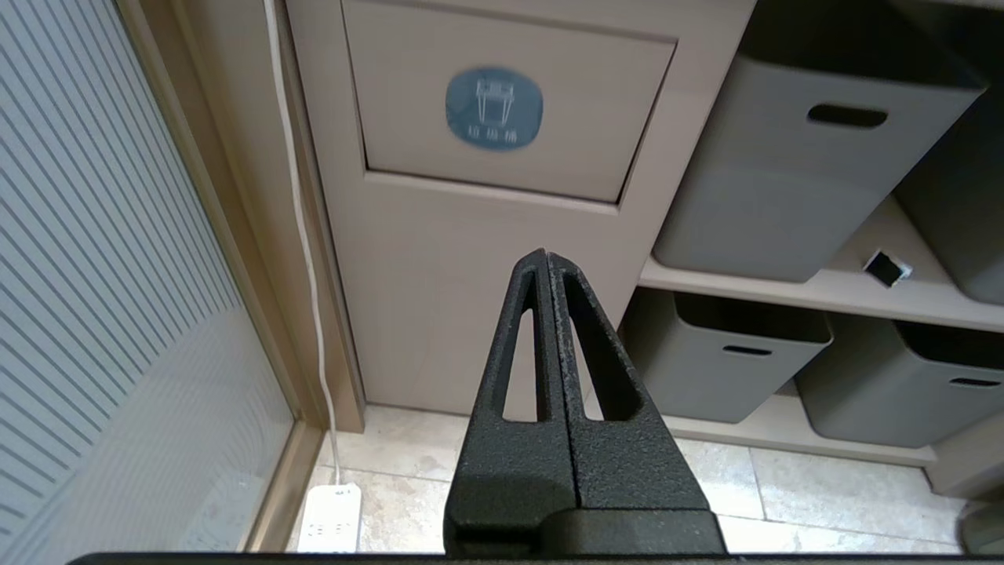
The width across the blue oval sticker works out to 0.10 meters.
Given the power strip and the blue oval sticker, the farther one from the lens is the power strip.
The distance from the camera to the built-in trash bin at (716, 348) comes out to 0.82 meters.
